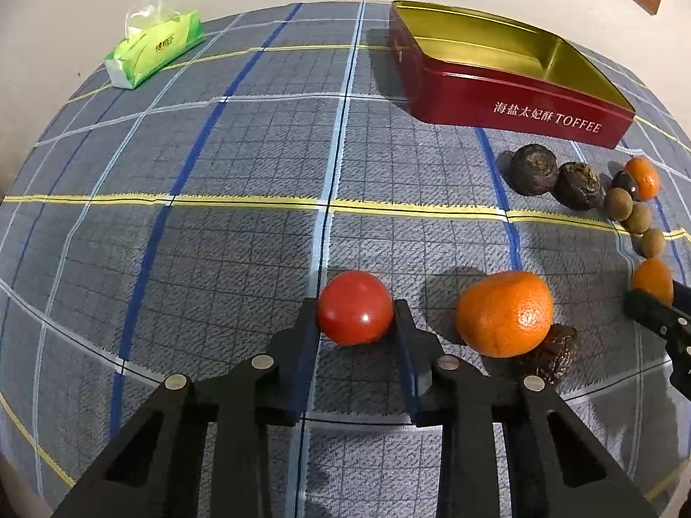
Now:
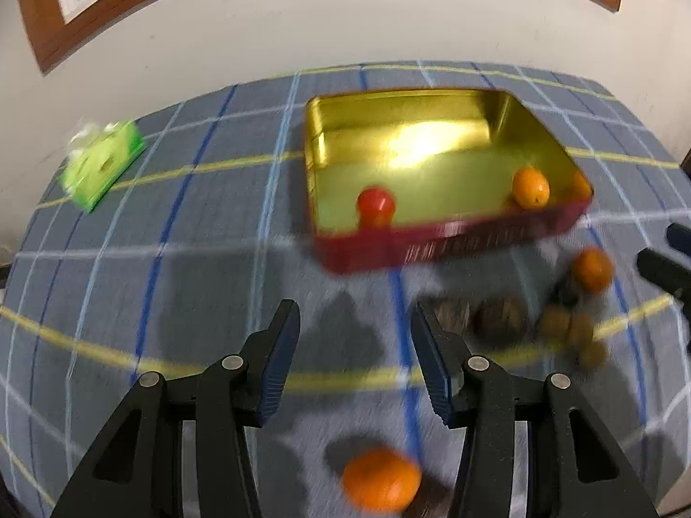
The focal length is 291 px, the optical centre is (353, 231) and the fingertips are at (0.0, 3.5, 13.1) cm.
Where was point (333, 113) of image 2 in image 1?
[415, 20]
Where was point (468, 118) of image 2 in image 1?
[523, 54]
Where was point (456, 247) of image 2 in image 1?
[534, 116]
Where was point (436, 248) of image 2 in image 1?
[519, 110]
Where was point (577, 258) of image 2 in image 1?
[629, 162]
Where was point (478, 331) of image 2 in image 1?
[559, 193]
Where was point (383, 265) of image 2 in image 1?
[468, 123]
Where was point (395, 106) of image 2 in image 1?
[469, 29]
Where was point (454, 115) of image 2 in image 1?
[514, 46]
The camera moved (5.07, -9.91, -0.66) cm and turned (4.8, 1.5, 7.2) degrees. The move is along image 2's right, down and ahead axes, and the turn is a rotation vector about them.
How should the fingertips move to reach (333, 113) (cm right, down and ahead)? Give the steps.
Match in image 1: (415, 20)
Lens distortion: too large to triangulate
Estimated depth ≈ 28.3 cm
Right of the camera ≈ -2.1 cm
Down from the camera ≈ -12.3 cm
Offset = (right, down, depth) − fingertips = (-2.1, -12.3, 28.3) − (0.0, 3.5, 13.1) = (-2.1, -15.8, 15.2) cm
Would closing now pinch that exact spot? no
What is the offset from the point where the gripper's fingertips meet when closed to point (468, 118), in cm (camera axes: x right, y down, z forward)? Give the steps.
Match in image 1: (523, 54)
Lens distortion: too large to triangulate
Estimated depth ≈ 29.5 cm
Right of the camera ≈ 13.0 cm
Down from the camera ≈ -12.9 cm
Offset = (right, down, depth) − fingertips = (13.0, -12.9, 29.5) − (0.0, 3.5, 13.1) = (13.0, -16.4, 16.4) cm
Would closing now pinch that exact spot? no
